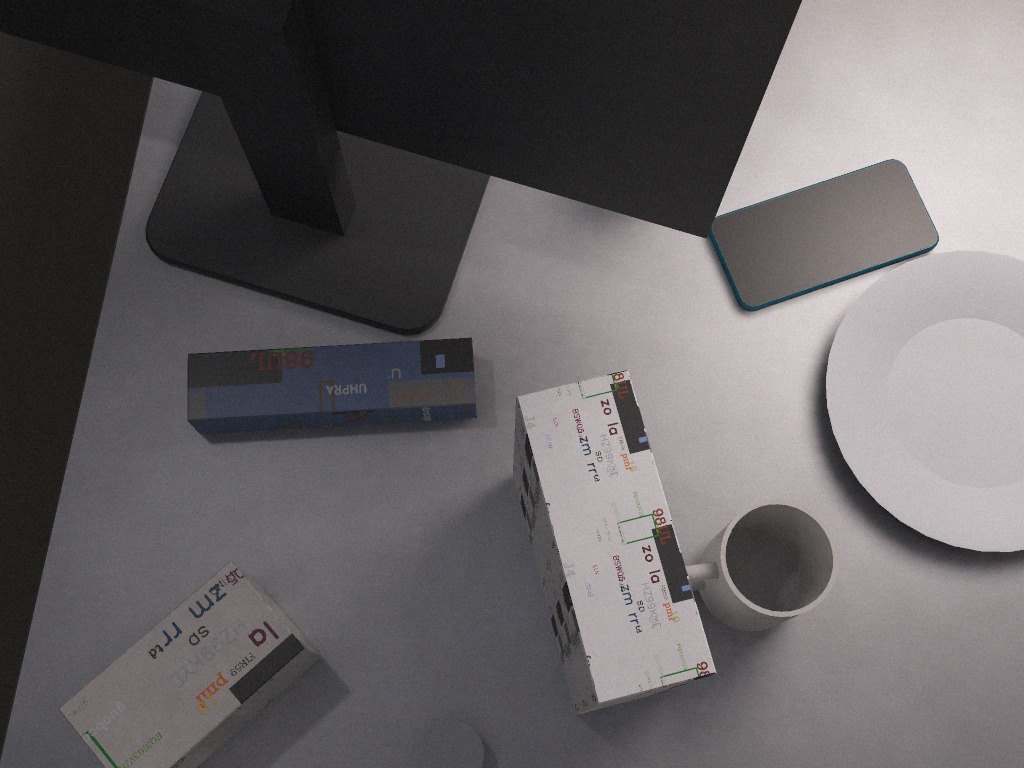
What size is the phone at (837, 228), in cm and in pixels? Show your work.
Actual size: about 15.3 cm
Edges: (723, 268), (921, 200)
Size in pixels = sqrt((921 - 723)^2 + (268 - 200)^2) = 209 px
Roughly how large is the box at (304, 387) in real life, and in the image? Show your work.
Actual size: about 18.8 cm
Edges: (188, 394), (474, 377)
Size in pixels = sqrt((474 - 188)^2 + (394 - 377)^2) = 287 px
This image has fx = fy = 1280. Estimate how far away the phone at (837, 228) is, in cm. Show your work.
Depth = focal length * actual size / size in pixels = 1280 * 15.3 / 209 = 93.7 cm
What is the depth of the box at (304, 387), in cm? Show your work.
Depth = focal length * actual size / size in pixels = 1280 * 18.8 / 287 = 83.8 cm
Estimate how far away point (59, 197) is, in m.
1.379
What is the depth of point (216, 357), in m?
0.848
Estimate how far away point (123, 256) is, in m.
0.908
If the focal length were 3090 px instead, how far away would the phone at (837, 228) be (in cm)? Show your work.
Depth = focal length * actual size / size in pixels = 3090 * 15.3 / 209 = 226.2 cm
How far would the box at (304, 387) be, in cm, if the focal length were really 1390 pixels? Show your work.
Depth = focal length * actual size / size in pixels = 1390 * 18.8 / 287 = 91.1 cm
